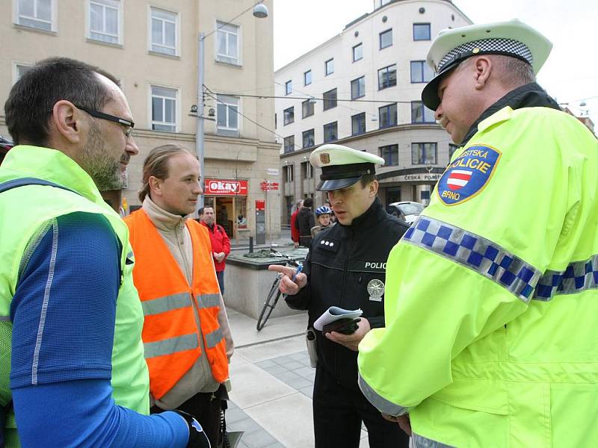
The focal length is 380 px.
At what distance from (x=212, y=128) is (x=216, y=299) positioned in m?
17.8

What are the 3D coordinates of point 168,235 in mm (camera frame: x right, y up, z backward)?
(-766, -68, -2258)

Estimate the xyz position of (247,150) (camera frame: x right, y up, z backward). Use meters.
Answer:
(-2.66, 3.83, -19.97)

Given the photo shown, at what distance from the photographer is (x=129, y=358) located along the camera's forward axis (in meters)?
1.18

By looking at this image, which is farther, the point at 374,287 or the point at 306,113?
the point at 306,113

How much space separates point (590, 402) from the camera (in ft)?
3.01

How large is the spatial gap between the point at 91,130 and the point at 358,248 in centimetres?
148

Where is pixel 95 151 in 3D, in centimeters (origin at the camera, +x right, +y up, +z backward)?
(-67, 24, -126)

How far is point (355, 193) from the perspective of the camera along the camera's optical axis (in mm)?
2311

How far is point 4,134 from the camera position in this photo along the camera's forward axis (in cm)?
1341

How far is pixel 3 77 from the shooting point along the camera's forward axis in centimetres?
1473

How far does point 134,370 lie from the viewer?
3.92 feet

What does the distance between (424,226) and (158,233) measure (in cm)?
163

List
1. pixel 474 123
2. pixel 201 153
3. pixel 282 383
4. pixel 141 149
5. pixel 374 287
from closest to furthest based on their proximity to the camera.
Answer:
pixel 474 123 → pixel 374 287 → pixel 282 383 → pixel 201 153 → pixel 141 149

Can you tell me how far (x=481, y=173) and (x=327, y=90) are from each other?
123 feet

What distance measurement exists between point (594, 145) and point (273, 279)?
19.0ft

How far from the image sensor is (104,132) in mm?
1268

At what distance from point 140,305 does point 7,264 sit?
44cm

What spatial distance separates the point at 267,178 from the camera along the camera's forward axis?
20875mm

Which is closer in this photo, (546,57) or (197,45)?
(546,57)

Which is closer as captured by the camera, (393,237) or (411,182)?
(393,237)

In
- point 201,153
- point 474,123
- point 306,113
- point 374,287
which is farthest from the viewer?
point 306,113

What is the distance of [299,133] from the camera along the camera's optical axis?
3975 centimetres
